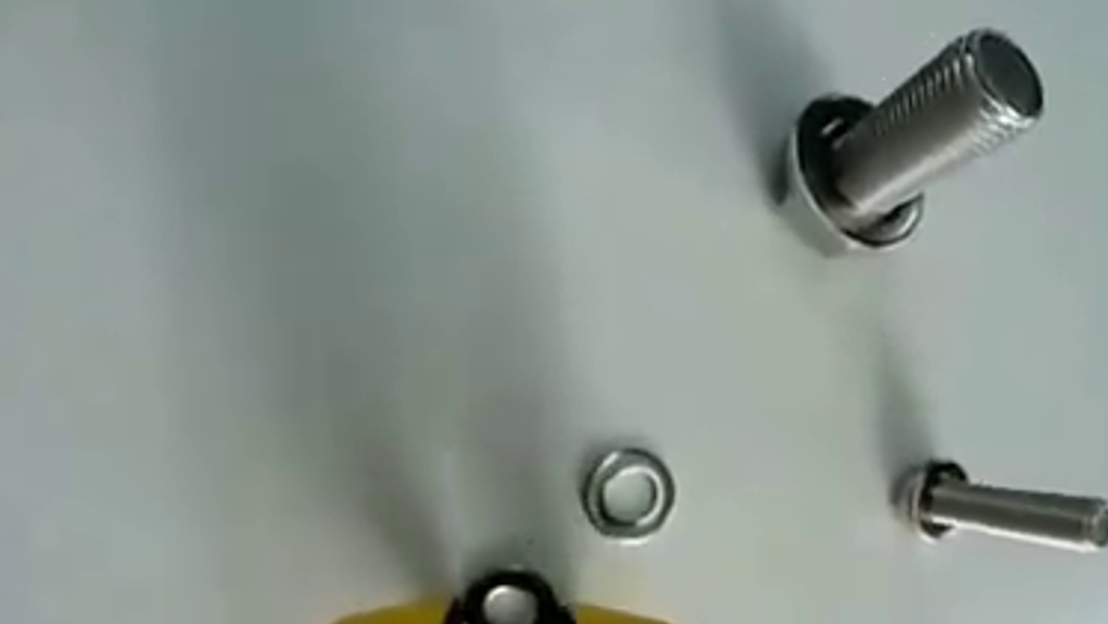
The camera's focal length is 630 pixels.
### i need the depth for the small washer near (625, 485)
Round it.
I'd say 12 centimeters.

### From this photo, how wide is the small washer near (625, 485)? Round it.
Best guess: 2 centimeters.

